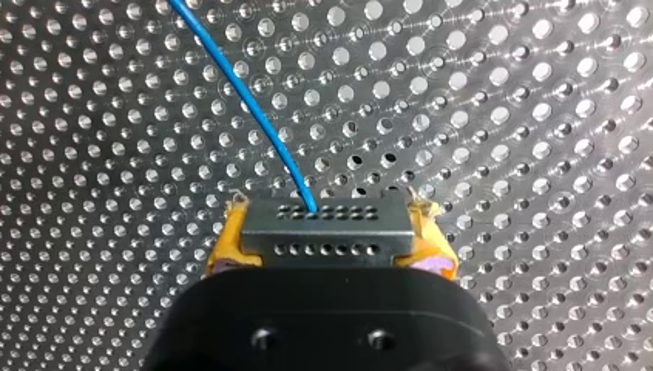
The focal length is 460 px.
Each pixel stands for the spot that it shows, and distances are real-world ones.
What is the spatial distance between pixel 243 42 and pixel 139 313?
0.230 metres

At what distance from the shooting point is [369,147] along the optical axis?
26.9 centimetres

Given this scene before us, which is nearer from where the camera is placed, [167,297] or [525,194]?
[525,194]

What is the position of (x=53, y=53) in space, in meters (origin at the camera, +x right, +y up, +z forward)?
(-0.176, 0.085, 0.304)

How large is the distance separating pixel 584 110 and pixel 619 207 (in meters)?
0.056

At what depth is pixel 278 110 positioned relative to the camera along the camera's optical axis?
10.83 inches

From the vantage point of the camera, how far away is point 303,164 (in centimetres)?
28.3

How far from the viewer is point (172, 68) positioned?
0.285m

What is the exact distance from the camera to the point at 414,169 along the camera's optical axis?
26.6 cm

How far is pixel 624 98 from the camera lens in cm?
22.7

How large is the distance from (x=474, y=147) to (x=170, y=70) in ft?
0.606

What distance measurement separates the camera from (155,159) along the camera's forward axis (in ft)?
1.018

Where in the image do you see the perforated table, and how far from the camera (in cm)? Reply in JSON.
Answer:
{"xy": [541, 116], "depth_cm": 23.9}

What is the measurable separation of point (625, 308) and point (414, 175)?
0.140 m

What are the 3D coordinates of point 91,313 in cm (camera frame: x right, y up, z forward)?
(-19.0, -10.3, 37.7)

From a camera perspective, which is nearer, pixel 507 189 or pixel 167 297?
pixel 507 189

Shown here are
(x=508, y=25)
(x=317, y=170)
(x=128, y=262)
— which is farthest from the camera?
(x=128, y=262)

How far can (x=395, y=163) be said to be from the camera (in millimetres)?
267

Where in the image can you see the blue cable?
(247,99)

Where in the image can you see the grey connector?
(324, 220)
